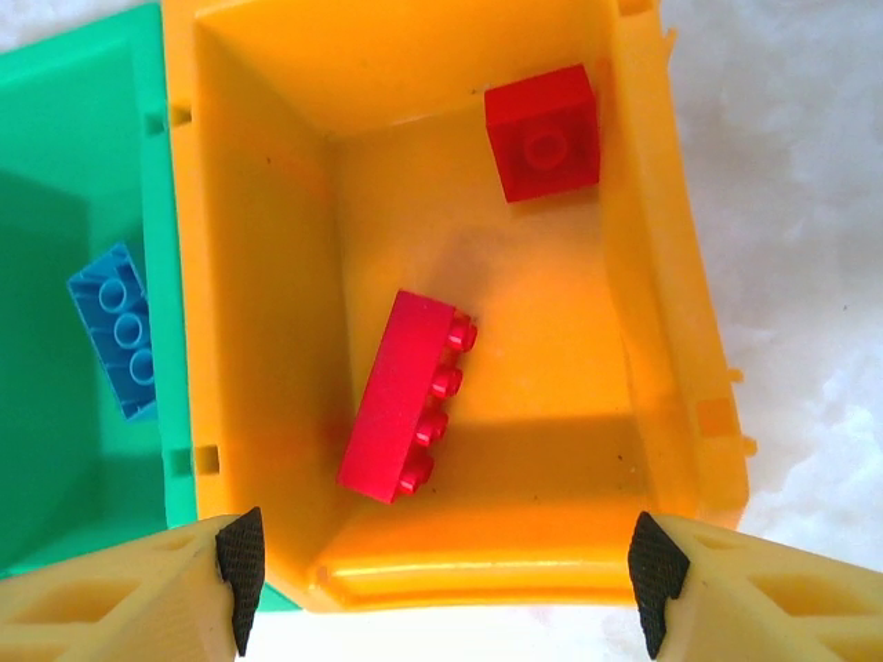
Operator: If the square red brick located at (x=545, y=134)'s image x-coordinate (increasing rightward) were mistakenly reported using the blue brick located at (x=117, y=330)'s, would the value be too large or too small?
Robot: too small
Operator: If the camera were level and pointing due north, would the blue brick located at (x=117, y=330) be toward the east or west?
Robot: west
